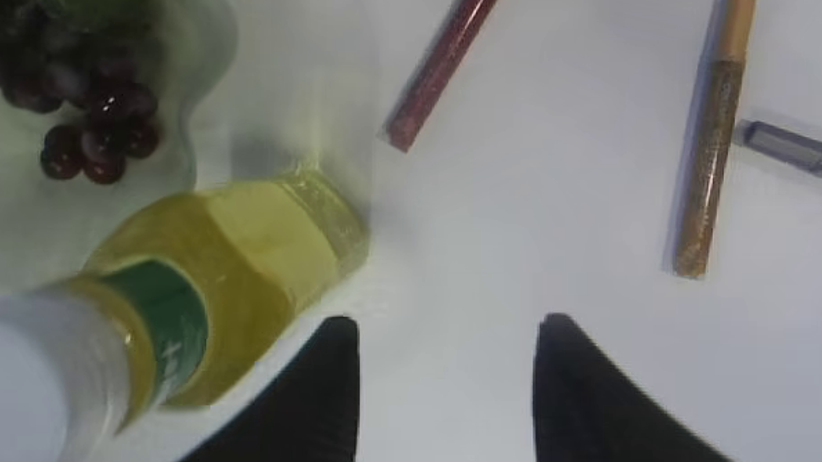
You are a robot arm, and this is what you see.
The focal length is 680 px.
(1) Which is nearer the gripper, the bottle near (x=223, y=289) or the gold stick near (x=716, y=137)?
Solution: bottle
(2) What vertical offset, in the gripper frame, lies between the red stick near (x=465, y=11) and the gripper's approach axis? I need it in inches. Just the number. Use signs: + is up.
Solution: +1.3
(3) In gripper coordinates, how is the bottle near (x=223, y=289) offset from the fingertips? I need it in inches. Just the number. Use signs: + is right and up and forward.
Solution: [-2.5, -1.1, +2.9]
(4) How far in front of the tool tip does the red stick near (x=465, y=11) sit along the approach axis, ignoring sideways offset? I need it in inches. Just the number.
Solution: 8.7
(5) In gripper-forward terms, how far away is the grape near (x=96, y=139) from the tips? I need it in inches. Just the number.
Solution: 7.6
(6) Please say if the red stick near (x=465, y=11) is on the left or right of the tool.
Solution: right
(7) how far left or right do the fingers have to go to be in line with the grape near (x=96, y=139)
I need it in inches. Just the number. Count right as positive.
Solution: -6.1
